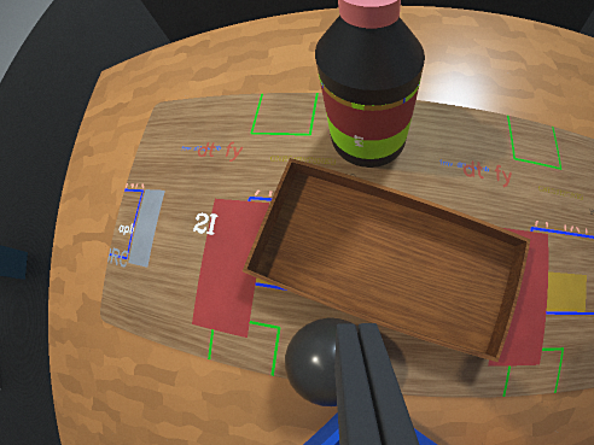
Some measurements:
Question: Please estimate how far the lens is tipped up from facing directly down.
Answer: 19°

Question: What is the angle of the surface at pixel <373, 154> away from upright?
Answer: 0°

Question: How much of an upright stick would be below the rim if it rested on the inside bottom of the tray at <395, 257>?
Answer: 1.9 centimetres

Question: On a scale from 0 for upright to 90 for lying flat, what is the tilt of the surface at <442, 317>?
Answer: 90°

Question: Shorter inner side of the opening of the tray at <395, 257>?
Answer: 8.4 centimetres

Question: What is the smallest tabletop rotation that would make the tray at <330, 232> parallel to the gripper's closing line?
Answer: 21°

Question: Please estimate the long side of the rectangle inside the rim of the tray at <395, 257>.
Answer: 18.3 centimetres

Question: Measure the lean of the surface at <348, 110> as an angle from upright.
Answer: 0°

